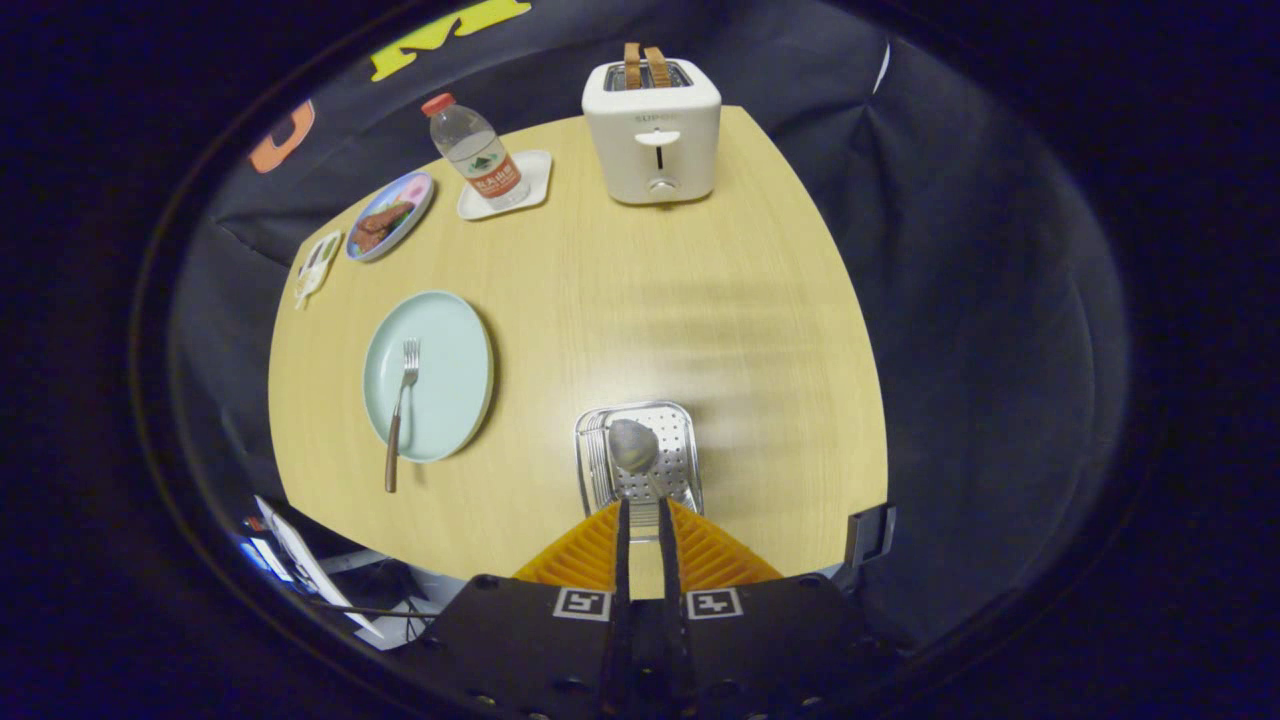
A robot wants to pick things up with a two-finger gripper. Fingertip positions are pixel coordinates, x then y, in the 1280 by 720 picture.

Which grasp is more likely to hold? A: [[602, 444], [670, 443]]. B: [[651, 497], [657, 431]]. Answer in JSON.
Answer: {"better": "A", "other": "finger_hits_object"}

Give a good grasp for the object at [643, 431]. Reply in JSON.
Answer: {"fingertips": [[601, 444], [671, 445]]}

